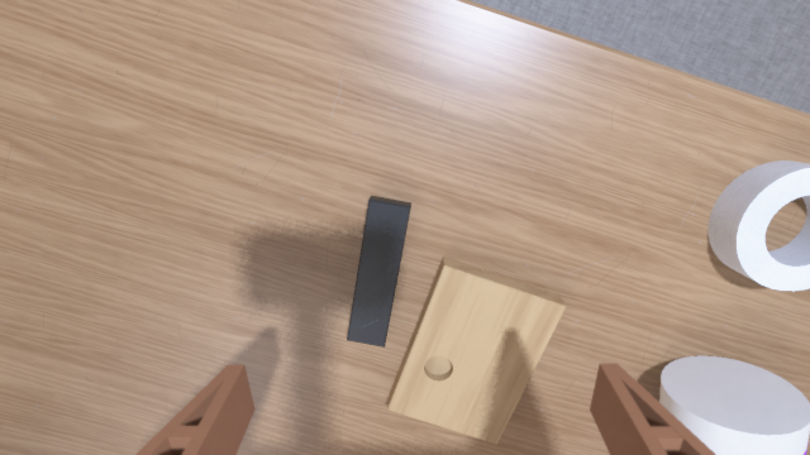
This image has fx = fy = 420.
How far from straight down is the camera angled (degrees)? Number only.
17
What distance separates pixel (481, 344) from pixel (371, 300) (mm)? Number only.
59
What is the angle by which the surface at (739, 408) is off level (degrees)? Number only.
90
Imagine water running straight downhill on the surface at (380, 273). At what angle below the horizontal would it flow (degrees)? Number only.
0
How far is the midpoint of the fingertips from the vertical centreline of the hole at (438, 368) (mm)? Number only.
51
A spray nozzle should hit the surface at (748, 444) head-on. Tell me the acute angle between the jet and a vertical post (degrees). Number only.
20
